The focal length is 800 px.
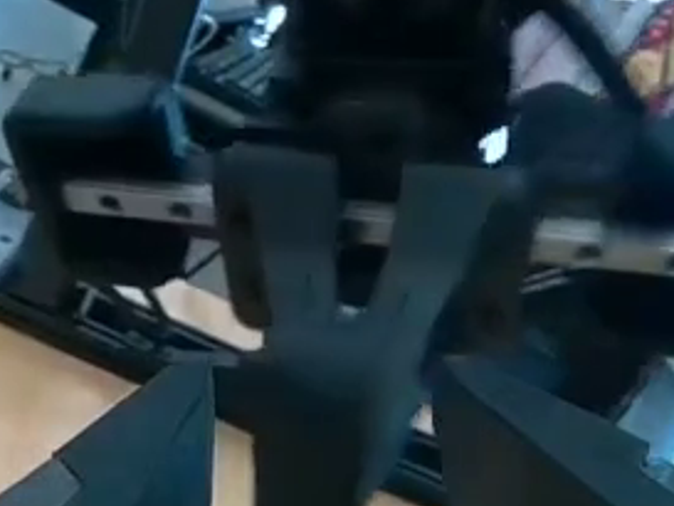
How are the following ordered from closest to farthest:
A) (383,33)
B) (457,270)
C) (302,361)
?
(302,361) < (457,270) < (383,33)

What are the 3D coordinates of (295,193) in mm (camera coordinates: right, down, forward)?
(-10, -13, 179)

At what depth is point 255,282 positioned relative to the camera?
0.635ft

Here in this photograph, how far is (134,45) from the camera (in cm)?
46.6

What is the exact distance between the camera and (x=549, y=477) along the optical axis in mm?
76

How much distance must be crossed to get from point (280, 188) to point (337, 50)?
0.041m

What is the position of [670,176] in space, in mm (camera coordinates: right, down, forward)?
(71, -16, 180)

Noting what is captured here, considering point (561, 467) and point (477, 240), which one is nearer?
point (561, 467)

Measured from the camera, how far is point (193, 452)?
0.084 m

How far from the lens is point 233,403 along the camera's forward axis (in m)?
0.547

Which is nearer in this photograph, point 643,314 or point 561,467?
point 561,467

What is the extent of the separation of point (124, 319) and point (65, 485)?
51.1 cm

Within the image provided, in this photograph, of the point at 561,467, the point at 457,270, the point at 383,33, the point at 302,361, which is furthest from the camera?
the point at 383,33

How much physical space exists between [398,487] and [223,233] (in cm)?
43.7

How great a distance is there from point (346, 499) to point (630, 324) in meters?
0.103

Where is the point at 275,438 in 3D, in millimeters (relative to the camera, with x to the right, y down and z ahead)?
(-11, 32, 136)

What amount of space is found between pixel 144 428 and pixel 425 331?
9.1cm

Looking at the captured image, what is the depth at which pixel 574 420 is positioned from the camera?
0.281 feet

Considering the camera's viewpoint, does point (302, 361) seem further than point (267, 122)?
No

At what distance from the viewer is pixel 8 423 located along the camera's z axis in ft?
1.431

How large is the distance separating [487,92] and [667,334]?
2.95 inches

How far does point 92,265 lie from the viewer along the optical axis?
22.4 cm

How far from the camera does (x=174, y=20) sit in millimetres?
464
